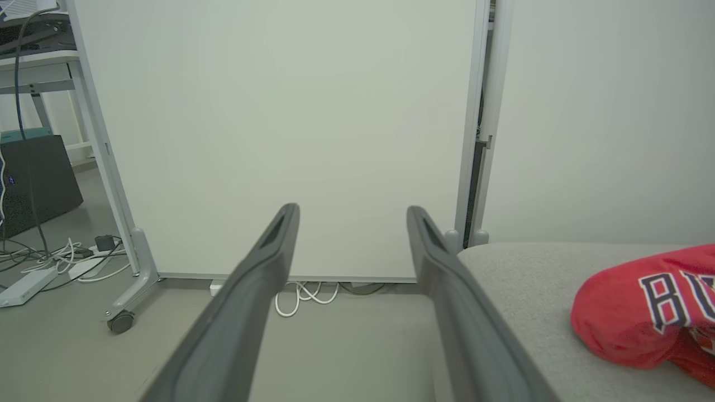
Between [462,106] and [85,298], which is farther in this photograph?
[85,298]

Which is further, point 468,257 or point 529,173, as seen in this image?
point 529,173

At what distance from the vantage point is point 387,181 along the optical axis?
2.386 feet

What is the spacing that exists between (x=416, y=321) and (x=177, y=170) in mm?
798

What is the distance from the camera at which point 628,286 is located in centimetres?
23.9

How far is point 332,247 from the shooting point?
2.664ft

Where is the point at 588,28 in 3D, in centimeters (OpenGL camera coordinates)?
(50.7, 37.1, -56.0)

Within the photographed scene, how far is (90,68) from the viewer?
0.675m

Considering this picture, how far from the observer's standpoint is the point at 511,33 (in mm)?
579

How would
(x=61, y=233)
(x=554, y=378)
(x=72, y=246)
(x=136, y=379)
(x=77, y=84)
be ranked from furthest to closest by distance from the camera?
1. (x=61, y=233)
2. (x=72, y=246)
3. (x=77, y=84)
4. (x=136, y=379)
5. (x=554, y=378)

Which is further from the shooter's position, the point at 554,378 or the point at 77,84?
the point at 77,84

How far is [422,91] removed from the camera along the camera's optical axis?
0.641 metres

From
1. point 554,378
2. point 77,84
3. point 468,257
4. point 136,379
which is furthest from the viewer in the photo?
point 77,84

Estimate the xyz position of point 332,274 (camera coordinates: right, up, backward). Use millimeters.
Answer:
(-68, -231, -848)

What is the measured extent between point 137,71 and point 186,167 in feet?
0.863

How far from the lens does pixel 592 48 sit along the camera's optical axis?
0.572m

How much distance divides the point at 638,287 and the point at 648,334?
0.041m

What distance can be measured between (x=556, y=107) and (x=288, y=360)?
886 mm

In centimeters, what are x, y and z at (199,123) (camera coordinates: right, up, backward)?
(-40.5, 20.1, -70.7)

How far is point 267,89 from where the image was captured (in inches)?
26.17

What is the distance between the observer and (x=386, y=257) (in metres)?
0.812

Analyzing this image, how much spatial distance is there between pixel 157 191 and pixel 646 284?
1011mm

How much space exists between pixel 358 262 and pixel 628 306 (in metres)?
0.646
